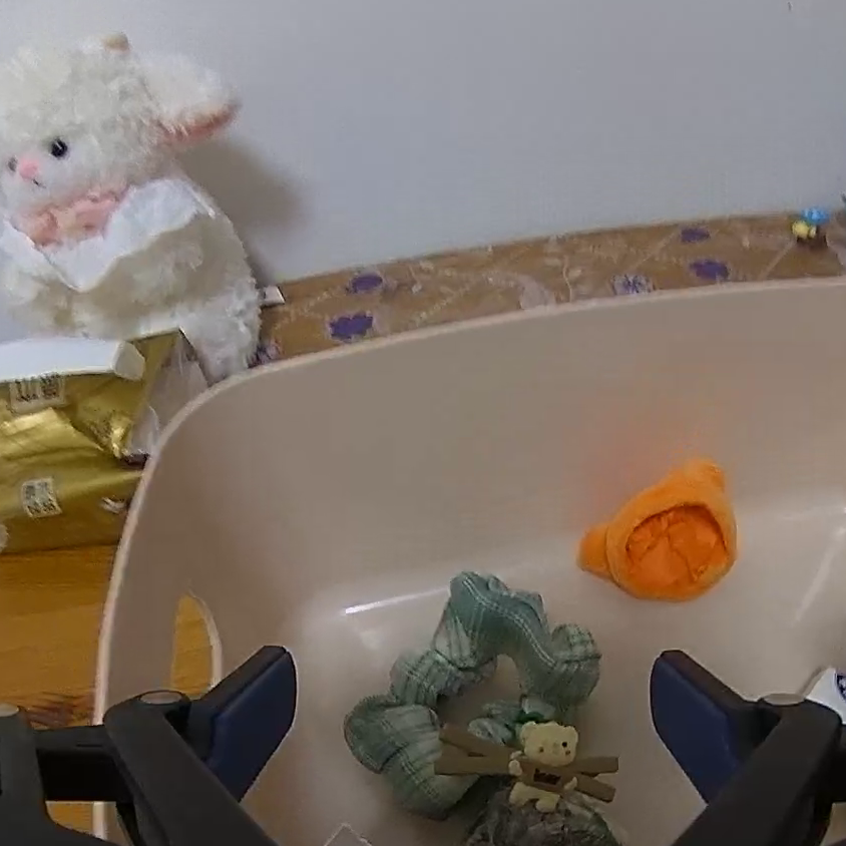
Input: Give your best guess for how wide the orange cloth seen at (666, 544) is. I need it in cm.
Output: 5.4 centimetres
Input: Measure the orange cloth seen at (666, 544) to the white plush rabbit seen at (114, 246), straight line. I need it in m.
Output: Around 0.300 metres, point to point.
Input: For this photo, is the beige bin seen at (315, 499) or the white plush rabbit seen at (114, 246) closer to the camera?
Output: Pretty sure it's the beige bin.
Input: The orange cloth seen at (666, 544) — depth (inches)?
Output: Around 11.5 inches.
